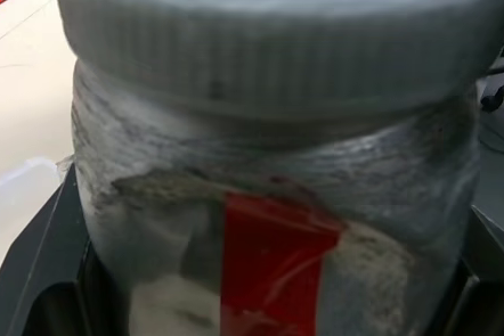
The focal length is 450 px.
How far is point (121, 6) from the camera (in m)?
0.048
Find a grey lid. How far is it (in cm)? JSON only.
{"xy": [270, 6], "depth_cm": 4.3}
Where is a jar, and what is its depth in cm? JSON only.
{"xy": [283, 51], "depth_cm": 4.4}
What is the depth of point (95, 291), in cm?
6.3
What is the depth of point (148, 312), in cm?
6.0
